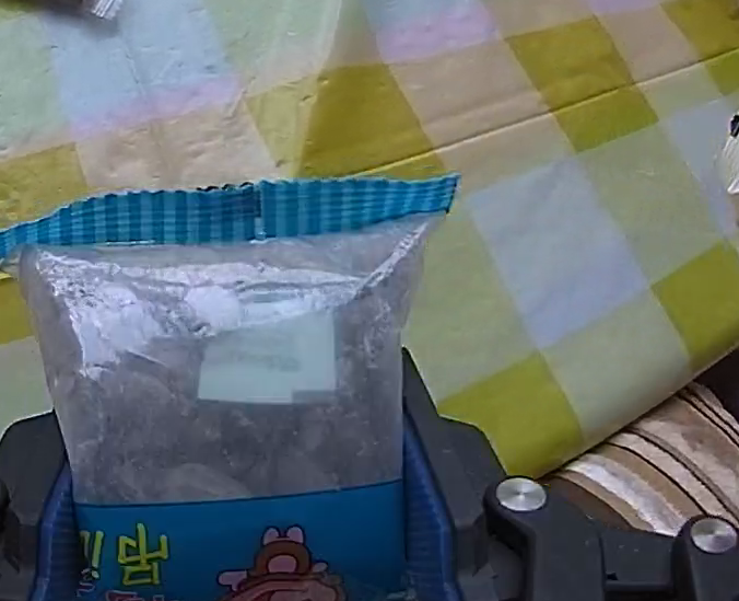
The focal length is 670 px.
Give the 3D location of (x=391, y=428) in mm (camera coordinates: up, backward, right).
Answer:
(-18, -96, 4)

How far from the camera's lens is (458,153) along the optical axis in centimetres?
22.3

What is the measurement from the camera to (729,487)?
191 millimetres

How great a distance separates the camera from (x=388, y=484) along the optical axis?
0.307 ft

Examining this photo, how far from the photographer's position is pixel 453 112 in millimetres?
229

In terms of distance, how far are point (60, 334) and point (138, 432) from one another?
0.019m

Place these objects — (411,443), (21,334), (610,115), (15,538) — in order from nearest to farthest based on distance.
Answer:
(15,538) < (411,443) < (21,334) < (610,115)

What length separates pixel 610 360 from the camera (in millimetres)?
215

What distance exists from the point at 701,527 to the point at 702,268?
0.610 ft

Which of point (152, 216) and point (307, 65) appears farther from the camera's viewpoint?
point (307, 65)

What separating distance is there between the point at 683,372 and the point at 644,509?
0.205ft

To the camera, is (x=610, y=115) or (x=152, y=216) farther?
(x=610, y=115)

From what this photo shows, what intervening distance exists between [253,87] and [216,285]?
5.20 inches

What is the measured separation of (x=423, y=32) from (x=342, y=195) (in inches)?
6.06

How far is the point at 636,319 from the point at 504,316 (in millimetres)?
54

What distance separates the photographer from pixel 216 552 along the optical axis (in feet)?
0.284

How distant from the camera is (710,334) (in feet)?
0.762

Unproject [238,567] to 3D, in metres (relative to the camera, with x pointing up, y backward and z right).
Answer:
(-0.038, -0.088, -0.017)

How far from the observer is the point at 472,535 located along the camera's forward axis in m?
0.081

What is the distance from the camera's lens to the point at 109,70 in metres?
0.195

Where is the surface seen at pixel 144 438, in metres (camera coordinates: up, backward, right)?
(-0.019, -0.087, -0.030)

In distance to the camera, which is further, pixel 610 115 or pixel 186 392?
pixel 610 115

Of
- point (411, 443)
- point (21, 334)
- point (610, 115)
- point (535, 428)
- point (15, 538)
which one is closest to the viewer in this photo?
point (15, 538)
